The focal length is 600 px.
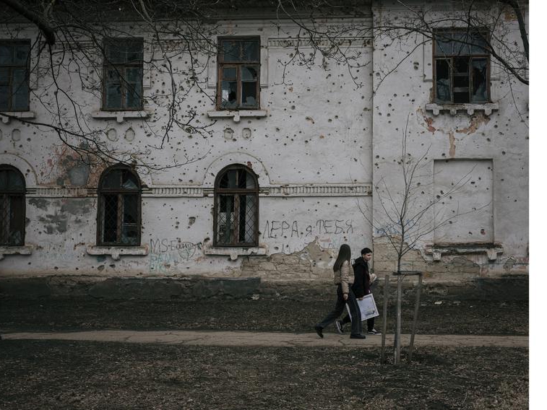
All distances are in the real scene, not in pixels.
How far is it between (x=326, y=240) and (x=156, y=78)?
556cm

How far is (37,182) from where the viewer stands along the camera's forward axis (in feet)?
46.5

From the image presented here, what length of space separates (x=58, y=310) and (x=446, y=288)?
8.58 m

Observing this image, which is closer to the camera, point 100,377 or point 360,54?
point 100,377

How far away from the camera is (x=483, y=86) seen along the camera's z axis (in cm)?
1406

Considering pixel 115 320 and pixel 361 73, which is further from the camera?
pixel 361 73

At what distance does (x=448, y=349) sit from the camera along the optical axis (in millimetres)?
8554

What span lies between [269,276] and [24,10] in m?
7.97

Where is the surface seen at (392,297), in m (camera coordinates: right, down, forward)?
(2.69, 2.08, 13.70)

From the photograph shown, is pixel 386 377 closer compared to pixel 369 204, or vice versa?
pixel 386 377

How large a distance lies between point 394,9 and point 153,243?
25.6ft

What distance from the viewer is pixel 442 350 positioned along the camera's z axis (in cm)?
844

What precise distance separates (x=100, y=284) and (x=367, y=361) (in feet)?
26.5

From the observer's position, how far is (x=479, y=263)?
13.7 metres

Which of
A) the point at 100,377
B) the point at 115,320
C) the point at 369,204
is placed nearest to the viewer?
the point at 100,377

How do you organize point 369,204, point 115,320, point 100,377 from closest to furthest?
point 100,377 < point 115,320 < point 369,204

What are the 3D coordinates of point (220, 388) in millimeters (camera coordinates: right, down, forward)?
(-561, 1954, 6375)

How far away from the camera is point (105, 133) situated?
46.5 ft

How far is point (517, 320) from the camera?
11.7m

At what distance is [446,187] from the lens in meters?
13.9

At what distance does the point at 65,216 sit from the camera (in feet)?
46.3

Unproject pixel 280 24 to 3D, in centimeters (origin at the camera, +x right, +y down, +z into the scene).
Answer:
(17, -425, 1414)

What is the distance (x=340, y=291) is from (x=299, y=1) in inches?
259
